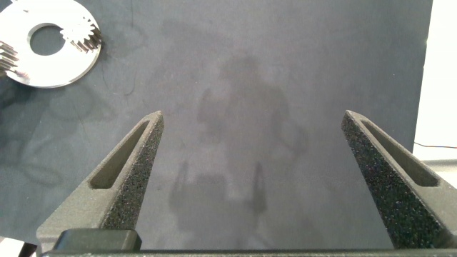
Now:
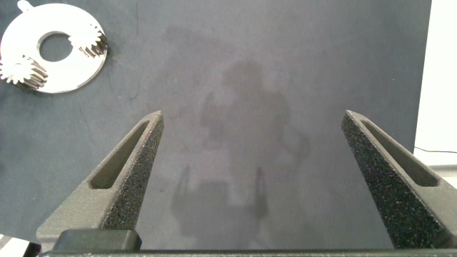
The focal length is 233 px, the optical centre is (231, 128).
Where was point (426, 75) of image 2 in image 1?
[427, 70]
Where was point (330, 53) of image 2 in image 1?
[331, 48]
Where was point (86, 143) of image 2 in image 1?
[80, 141]
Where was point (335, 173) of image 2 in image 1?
[334, 170]
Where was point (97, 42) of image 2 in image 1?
[90, 36]
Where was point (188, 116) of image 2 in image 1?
[186, 112]
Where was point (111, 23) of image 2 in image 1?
[105, 15]
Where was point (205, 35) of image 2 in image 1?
[202, 28]
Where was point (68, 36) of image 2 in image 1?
[60, 29]
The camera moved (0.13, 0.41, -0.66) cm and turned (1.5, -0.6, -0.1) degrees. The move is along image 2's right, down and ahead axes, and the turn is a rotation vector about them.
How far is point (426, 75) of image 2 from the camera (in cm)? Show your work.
Same point in image 1: (427, 70)
Lens distortion: small
Corrected for the turn = (427, 70) rotated by (-1.5, 0.6, 0.1) degrees = (430, 76)
Disparity in x = 430 − 426 = 4 px, too small to triangulate
Depth ≈ 40.3 cm
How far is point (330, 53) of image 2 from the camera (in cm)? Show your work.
Same point in image 1: (331, 48)
Lens distortion: small
Corrected for the turn = (331, 48) rotated by (-1.5, 0.6, 0.1) degrees = (333, 55)
Disparity in x = 333 − 330 = 3 px, too small to triangulate
Depth ≈ 39.0 cm
